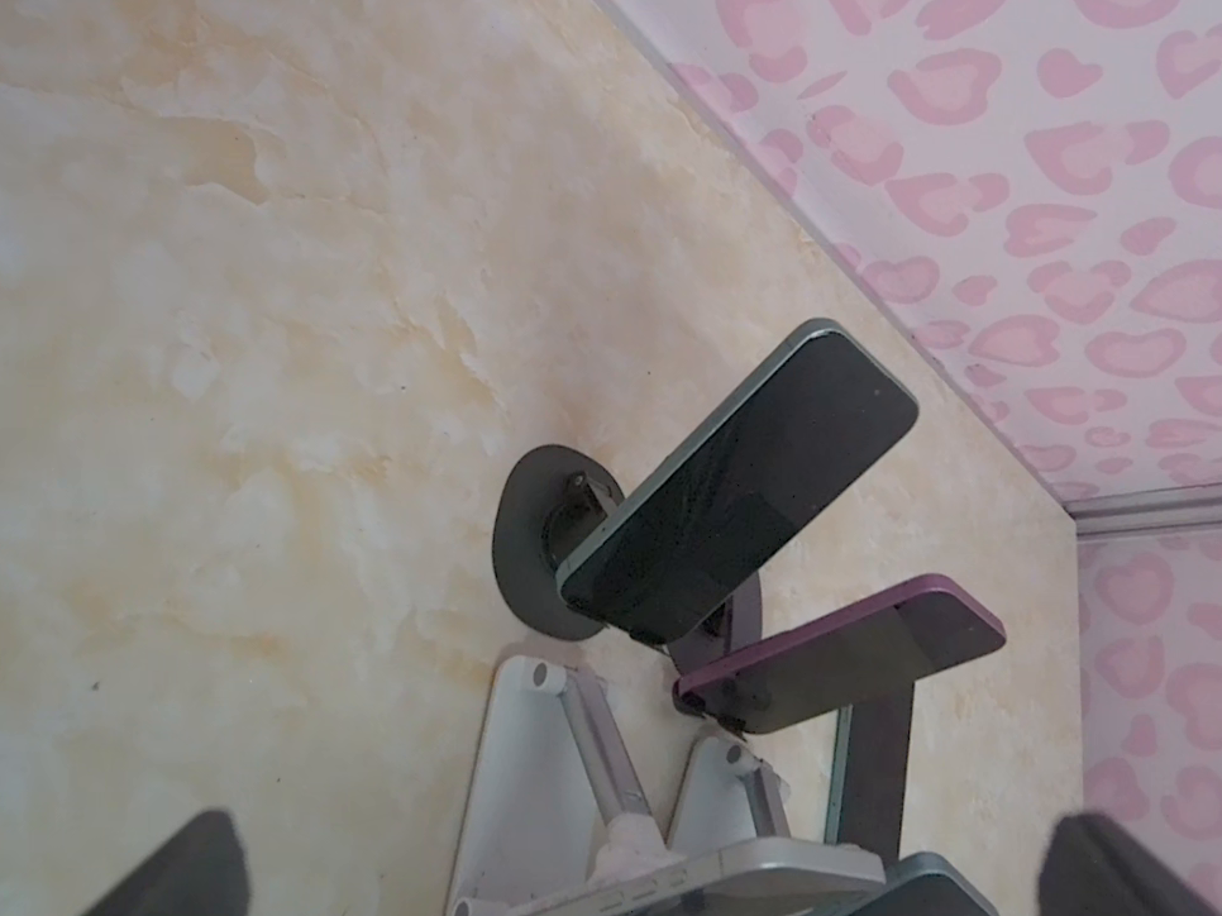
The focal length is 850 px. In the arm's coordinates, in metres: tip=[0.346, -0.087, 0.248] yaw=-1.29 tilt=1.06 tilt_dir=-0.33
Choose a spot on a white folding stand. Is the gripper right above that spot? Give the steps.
White folding stand: pixel (561, 911)
Going straight down, the gripper lands at: (51, 759)
Gap right in the picture ≈ 0.134 m
Gap up in the picture ≈ -0.047 m
Picture right, in the arm's axes = (cos(yaw), sin(yaw)) = (cos(-1.29), sin(-1.29)) = (0.277, -0.961)
Picture up, in the arm's axes = (-sin(yaw), cos(yaw)) = (0.961, 0.277)
Move = gap right · picture right + gap up · picture up = 0.134 · (0.277, -0.961) + (-0.047) · (0.961, 0.277) = (-0.008, -0.142) m
Target = tip + move = (0.346, -0.087) + (-0.008, -0.142) = (0.338, -0.229) m
Distance to move = √((-0.008)² + (-0.142)²) = 0.142 m
Lined up (within 0.02 m)? 0.142 ≥ 0.02, so no
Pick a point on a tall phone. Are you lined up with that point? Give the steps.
Tall phone: pixel (821, 411)
Going straight down, the gripper lands at: (51, 759)
Gap right in the picture ≈ 0.185 m
Gap up in the picture ≈ 0.106 m
Picture right, in the arm's axes = (cos(yaw), sin(yaw)) = (cos(-1.29), sin(-1.29)) = (0.277, -0.961)
Picture up, in the arm's axes = (-sin(yaw), cos(yaw)) = (0.961, 0.277)
Move = gap right · picture right + gap up · picture up = 0.185 · (0.277, -0.961) + 0.106 · (0.961, 0.277) = (0.153, -0.148) m
Target = tip + move = (0.346, -0.087) + (0.153, -0.148) = (0.499, -0.235) m
Distance to move = √(0.153² + (-0.148)²) = 0.213 m
Lined up (within 0.02 m)? 0.213 ≥ 0.02, so no
